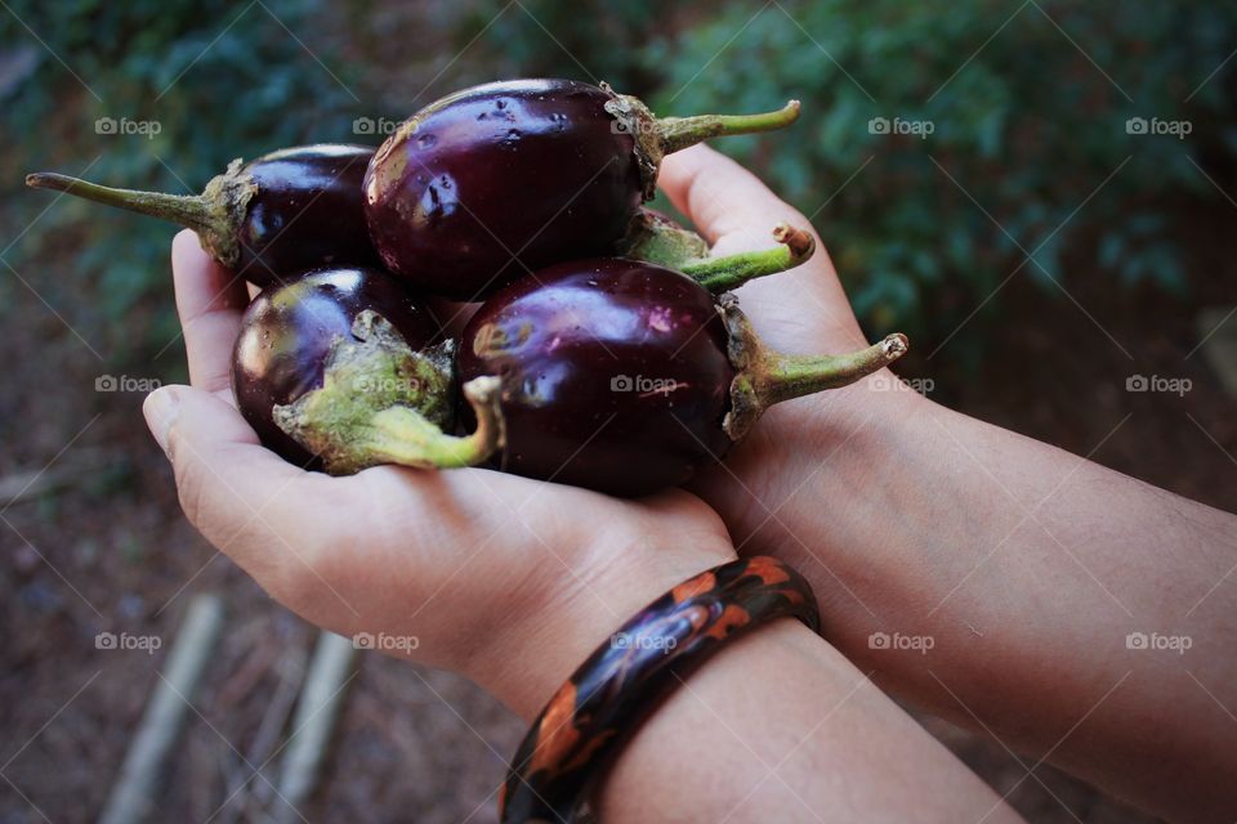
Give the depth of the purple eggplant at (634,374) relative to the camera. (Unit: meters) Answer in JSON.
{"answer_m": 0.346}
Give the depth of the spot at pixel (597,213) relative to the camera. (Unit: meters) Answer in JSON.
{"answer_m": 0.374}
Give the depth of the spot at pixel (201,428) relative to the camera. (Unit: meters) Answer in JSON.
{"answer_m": 0.356}
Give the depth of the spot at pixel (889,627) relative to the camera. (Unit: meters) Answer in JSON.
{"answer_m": 0.383}
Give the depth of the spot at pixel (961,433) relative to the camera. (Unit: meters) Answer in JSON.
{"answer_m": 0.395}
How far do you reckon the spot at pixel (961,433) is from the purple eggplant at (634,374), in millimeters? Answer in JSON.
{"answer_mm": 98}
